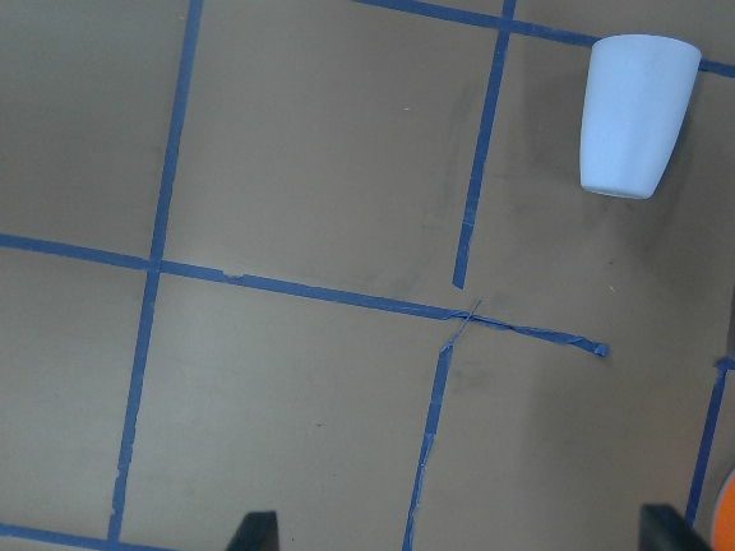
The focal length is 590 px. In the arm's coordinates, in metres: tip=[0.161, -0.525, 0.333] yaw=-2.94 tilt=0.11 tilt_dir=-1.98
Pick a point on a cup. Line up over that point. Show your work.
Cup: at (642, 75)
Going straight down, the gripper lands at: (404, 370)
Error right in the image: about 0.173 m
Error up in the image: about 0.217 m
Image right, in the arm's axes = (cos(yaw), sin(yaw)) = (cos(-2.94), sin(-2.94)) = (-0.980, -0.200)
Image up, in the arm's axes = (-sin(yaw), cos(yaw)) = (0.200, -0.980)
Move = error right * image right + error up * image up = 0.173 * (-0.980, -0.200) + 0.217 * (0.200, -0.980) = (-0.126, -0.247) m
New position = tip + move = (0.161, -0.525) + (-0.126, -0.247) = (0.035, -0.772) m
Length of the move = sqrt((-0.126)^2 + (-0.247)^2) = 0.277 m
Lined up before the move (within 0.02 m)? 0.277 >= 0.02, so no
